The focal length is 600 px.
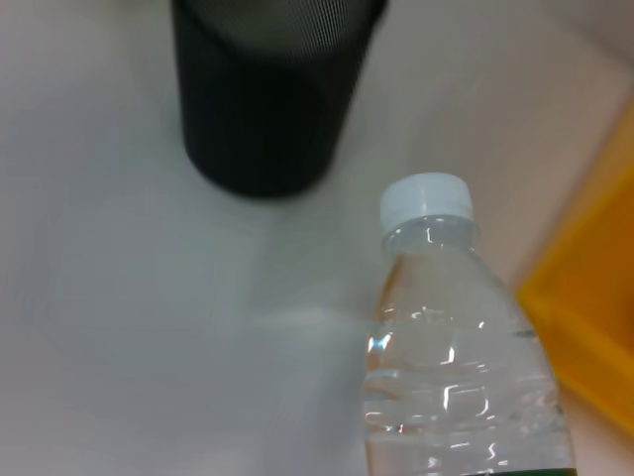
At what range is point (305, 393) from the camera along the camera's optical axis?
0.269 meters

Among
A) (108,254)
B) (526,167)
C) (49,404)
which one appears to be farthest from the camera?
(526,167)

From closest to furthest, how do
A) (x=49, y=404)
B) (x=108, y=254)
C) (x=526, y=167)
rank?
(x=49, y=404)
(x=108, y=254)
(x=526, y=167)

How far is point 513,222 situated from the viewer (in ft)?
1.066

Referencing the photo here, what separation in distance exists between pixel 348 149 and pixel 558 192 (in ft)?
0.396

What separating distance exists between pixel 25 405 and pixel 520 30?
0.346 metres

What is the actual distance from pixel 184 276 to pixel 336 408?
92mm

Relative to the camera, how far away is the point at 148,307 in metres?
0.273

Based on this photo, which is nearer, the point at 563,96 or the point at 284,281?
the point at 284,281

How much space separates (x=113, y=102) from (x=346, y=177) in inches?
4.97

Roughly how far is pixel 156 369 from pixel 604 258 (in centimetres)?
23.4

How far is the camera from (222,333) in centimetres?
27.3

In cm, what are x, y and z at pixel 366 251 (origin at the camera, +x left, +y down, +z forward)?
(-2.1, 0.6, 30.3)

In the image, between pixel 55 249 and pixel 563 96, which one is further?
pixel 563 96

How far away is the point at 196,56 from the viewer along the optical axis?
21.9 cm

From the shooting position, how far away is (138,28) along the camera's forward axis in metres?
0.333

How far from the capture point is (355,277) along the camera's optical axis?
296 millimetres

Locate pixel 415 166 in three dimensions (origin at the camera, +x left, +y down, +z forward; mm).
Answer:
(-50, -40, 329)

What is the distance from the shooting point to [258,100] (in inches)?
8.91

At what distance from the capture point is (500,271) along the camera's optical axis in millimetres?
311

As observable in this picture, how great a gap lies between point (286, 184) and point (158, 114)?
0.084 metres

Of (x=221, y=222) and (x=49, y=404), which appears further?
(x=221, y=222)

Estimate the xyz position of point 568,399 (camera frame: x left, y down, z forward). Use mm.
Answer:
(-116, 76, 286)
